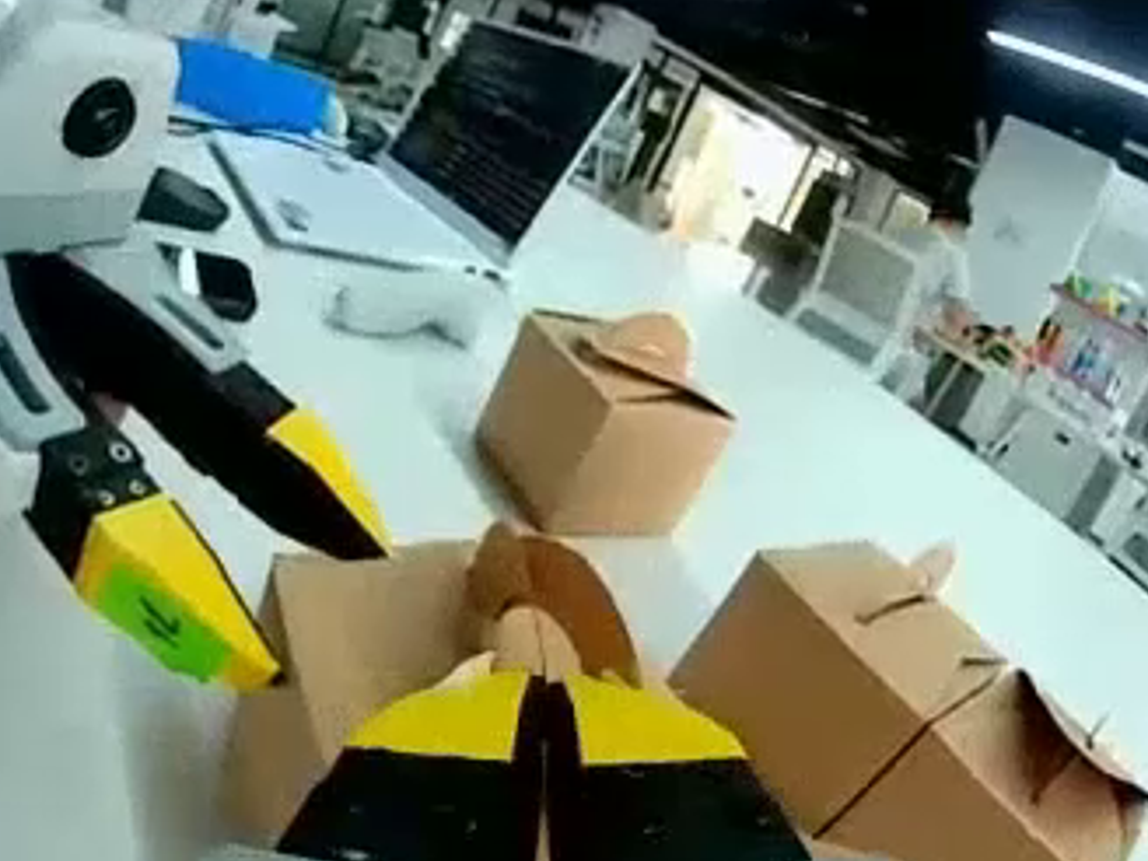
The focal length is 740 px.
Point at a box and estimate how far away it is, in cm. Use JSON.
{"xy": [596, 432], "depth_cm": 35.0}
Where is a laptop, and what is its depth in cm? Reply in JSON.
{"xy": [512, 106], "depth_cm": 80.6}
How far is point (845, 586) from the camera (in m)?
0.257
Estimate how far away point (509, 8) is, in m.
5.345
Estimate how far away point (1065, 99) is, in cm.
373.8
